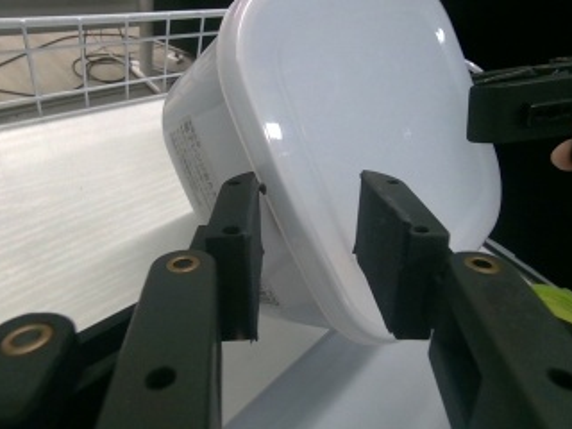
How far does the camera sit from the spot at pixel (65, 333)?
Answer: 61 mm, roughly.
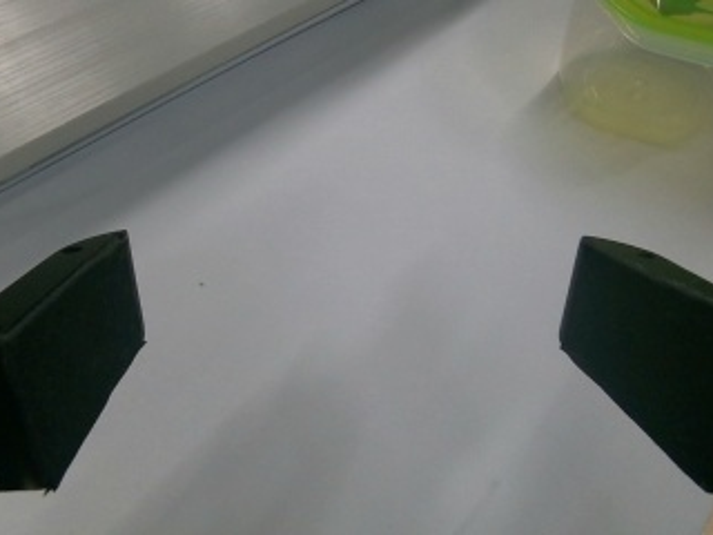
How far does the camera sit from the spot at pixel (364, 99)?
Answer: 226 mm, roughly.
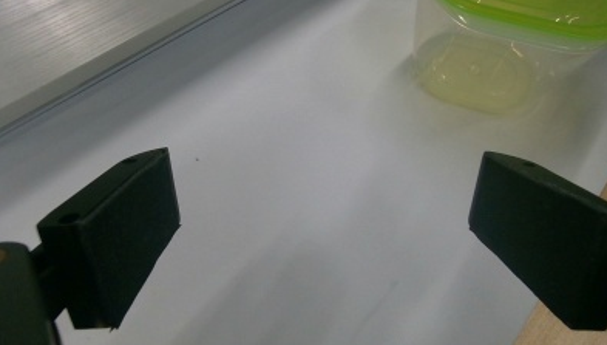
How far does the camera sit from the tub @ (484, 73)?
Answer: 204 mm, roughly.
